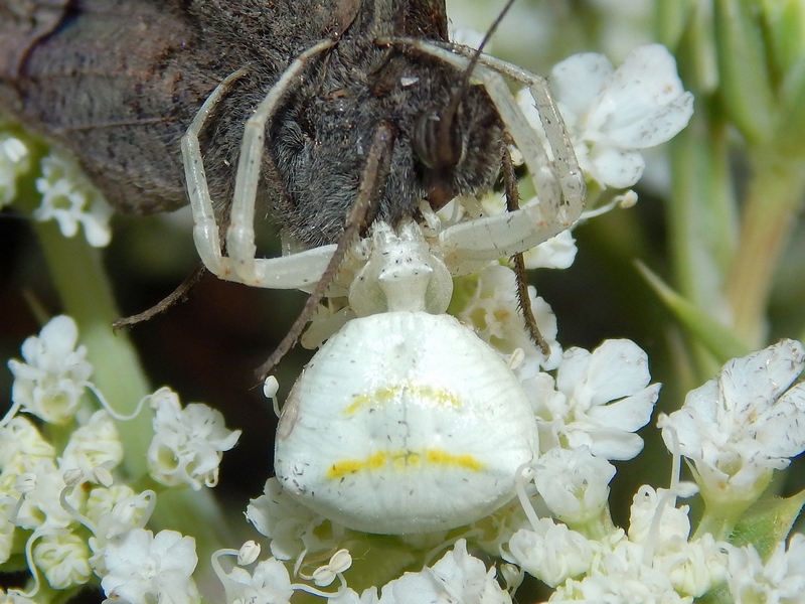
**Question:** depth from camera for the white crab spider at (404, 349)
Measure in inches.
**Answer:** 1.6 in

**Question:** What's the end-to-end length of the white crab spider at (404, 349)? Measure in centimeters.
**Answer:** 1.3 cm

